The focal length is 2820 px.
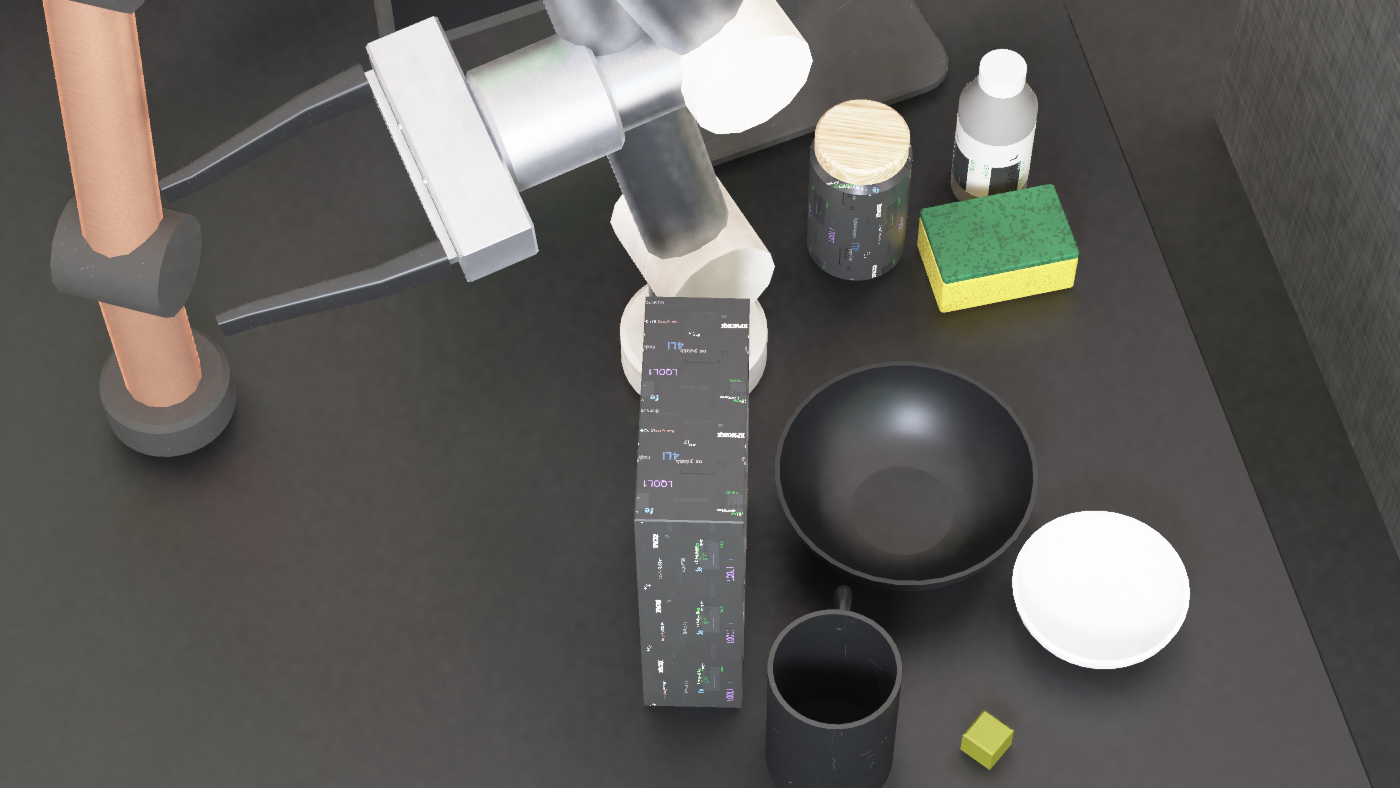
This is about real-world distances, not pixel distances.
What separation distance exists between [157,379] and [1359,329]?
1137 millimetres

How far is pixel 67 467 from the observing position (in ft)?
5.853

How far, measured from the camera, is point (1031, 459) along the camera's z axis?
1721mm

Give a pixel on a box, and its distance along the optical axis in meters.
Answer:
(693,500), 1.513 meters

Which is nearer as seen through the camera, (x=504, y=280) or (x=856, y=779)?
(x=856, y=779)

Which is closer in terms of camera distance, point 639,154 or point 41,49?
point 639,154

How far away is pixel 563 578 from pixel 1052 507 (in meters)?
0.308

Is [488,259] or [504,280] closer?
[488,259]

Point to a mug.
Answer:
[832, 688]

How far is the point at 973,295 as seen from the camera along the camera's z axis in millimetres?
1833

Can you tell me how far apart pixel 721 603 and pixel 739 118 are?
27.2 cm

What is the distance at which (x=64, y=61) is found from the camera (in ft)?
5.033

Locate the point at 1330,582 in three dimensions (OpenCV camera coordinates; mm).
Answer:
(543, 162, 2429)

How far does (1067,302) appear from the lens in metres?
1.848

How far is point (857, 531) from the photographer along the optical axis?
1.749 metres

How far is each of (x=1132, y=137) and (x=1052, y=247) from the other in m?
0.906

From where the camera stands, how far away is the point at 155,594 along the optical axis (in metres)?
1.733

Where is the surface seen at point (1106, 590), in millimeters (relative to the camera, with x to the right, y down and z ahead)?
(249, 120, 1725)

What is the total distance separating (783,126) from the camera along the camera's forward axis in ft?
6.292
